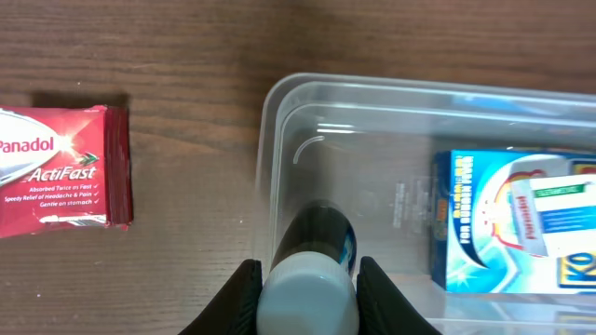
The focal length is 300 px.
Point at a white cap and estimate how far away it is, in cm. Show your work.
Location: (307, 301)
Edges: (262, 293), (355, 293)
Size in pixels = 355 - 262 = 93 px
Actual size ≈ 2.5 cm
Depth = focal length * actual size / size in pixels = 300 * 2.5 / 93 = 8.1 cm
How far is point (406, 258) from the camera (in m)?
0.240
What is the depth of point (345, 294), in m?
0.078
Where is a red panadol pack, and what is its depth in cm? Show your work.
Location: (65, 162)
Edges: (66, 109), (66, 227)
Size in pixels = 227 - 109 = 118 px
Actual size ≈ 7.7 cm
Depth = focal length * actual size / size in pixels = 300 * 7.7 / 118 = 19.6 cm
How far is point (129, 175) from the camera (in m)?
0.229
